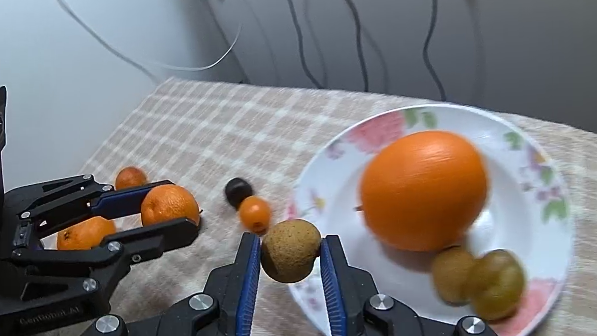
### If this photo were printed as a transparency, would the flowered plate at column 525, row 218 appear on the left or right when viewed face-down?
left

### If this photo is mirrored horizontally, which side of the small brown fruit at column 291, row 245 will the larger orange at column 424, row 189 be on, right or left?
left

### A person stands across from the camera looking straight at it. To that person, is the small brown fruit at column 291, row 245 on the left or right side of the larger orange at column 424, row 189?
right

